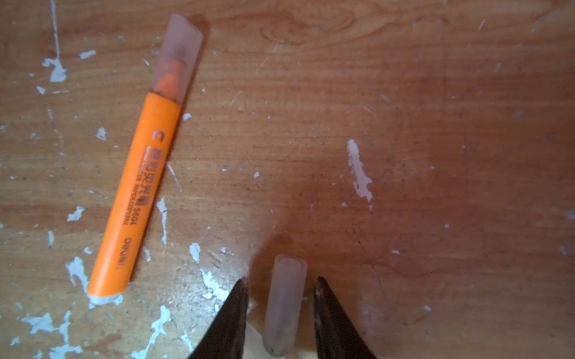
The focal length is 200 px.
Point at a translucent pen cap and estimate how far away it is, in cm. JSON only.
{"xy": [182, 39], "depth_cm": 9.6}
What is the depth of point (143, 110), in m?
0.094
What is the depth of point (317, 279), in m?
0.090
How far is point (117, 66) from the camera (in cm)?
11.1
